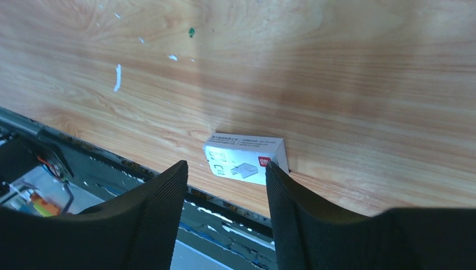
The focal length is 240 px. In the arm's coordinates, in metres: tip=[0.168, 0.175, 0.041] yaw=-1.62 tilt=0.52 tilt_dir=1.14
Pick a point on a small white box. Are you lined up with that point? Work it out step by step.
Small white box: at (238, 154)
Spot straight below the gripper: (235, 152)
Error right in the image ≈ 0.003 m
Error up in the image ≈ -0.001 m
Image right, in the arm's axes = (cos(yaw), sin(yaw)) = (cos(-1.62), sin(-1.62)) = (-0.049, -0.999)
Image up, in the arm's axes = (-sin(yaw), cos(yaw)) = (0.999, -0.049)
Move = error right * image right + error up * image up = 0.003 * (-0.049, -0.999) + (-0.001) * (0.999, -0.049) = (-0.001, -0.003) m
Goal = tip + move = (0.168, 0.175) + (-0.001, -0.003) = (0.167, 0.172) m
Distance to move = sqrt((-0.001)^2 + (-0.003)^2) = 0.003 m
Lined up (within 0.02 m)? 0.003 < 0.02, so yes
